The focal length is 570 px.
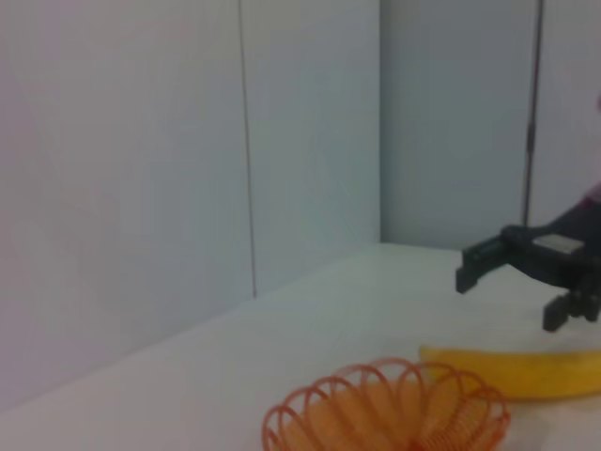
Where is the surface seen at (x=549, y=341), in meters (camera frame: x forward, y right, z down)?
(0.589, 0.260, 0.116)

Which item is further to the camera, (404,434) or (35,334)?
(35,334)

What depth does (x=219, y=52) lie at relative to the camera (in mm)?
648

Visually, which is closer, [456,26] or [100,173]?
[100,173]

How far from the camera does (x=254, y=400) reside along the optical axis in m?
0.49

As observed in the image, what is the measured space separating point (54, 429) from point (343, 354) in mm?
266

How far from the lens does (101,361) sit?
0.56 meters

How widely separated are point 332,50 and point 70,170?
0.48m

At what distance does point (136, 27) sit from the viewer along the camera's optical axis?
55.0 cm

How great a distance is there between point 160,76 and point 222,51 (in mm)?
101

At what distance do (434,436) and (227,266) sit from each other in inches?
14.46

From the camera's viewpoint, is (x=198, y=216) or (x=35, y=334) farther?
(x=198, y=216)

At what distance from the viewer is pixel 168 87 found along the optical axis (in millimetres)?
589

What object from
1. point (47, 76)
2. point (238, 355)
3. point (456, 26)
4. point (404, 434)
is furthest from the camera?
point (456, 26)

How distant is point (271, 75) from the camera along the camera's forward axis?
73.1 centimetres

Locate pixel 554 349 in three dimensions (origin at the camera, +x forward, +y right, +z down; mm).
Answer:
(568, 256, 120)

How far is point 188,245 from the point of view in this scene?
2.092ft

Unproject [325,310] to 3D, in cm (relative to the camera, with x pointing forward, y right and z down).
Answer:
(70.1, 3.8, 10.1)

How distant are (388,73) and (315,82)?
239 mm

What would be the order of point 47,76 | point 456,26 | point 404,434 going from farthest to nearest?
point 456,26
point 47,76
point 404,434

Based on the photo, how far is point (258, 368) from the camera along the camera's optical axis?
0.55 meters

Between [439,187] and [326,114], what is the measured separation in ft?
0.89

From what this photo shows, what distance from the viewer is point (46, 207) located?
49.1cm
